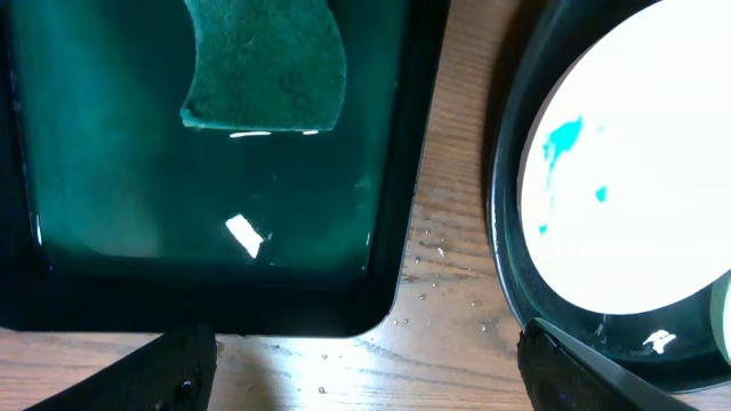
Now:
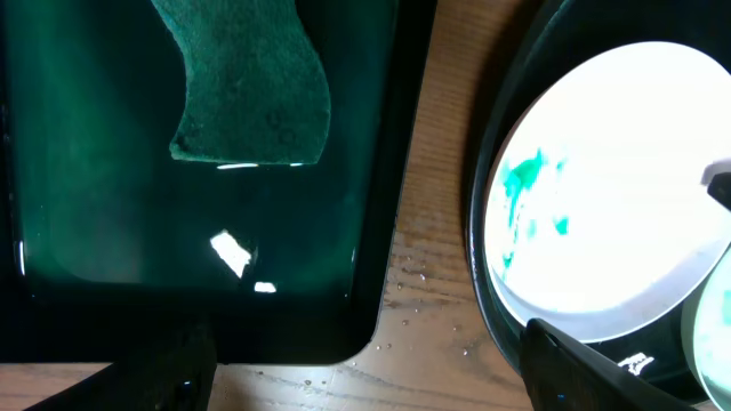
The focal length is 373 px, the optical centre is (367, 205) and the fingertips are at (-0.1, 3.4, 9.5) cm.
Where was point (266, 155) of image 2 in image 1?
[280, 121]
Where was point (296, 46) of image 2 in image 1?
[309, 3]
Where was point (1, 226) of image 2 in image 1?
[17, 197]
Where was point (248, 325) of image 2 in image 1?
[263, 299]
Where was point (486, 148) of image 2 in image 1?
[510, 115]
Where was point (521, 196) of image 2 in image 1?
[559, 161]
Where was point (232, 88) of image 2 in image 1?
[243, 49]
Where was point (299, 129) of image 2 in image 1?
[314, 93]
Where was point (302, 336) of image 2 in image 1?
[317, 309]
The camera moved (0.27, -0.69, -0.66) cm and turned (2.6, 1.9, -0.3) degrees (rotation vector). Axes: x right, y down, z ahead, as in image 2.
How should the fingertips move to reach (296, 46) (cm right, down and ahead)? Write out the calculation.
Same point in image 1: (309, 3)
Lens distortion: small
Corrected for the turn = (309, 3) rotated by (-2.6, -1.9, 0.3) degrees = (299, 23)
Parallax in y = 23 - 46 = -23 px
Pixels from centre = 23 - 205 = -182 px
Depth = (focal length · move down - pixels from centre · move ahead) / parallax = (373 · (-0.69) - (-182) · (-0.66)) / (-23) = (-257.37 - 120.12) / (-23) = -377.49 / (-23) = 16.4 cm
Right of the camera = (x - centre x) · depth / focal length = (296 - 367) · 16.4 / 373 = -3.1 cm
Down from the camera = (y - centre y) · depth / focal length = (46 - 205) · 16.4 / 373 = -7.0 cm
From the fingertips = (right, down, depth) - fingertips = (-3.1, -7.0, 16.4) - (-0.1, 3.4, 9.5) = (-3.0, -10.4, 6.9) cm
Between the fingers? no
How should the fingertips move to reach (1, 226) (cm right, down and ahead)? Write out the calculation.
Same point in image 1: (17, 197)
Lens distortion: small
Corrected for the turn = (17, 197) rotated by (-2.6, -1.9, 0.3) degrees = (-7, 212)
Parallax in y = 212 - 226 = -14 px
Pixels from centre = 212 - 205 = 7 px
Depth = (focal length · move down - pixels from centre · move ahead) / parallax = (373 · (-0.69) - 7 · (-0.66)) / (-14) = (-257.37 - (-4.62)) / (-14) = -252.75 / (-14) = 18.1 cm
Right of the camera ≈ -18.0 cm
Down from the camera ≈ 1.0 cm
From the fingertips = (right, down, depth) - fingertips = (-18.0, 1.0, 18.1) - (-0.1, 3.4, 9.5) = (-17.9, -2.4, 8.6) cm
Between the fingers? no
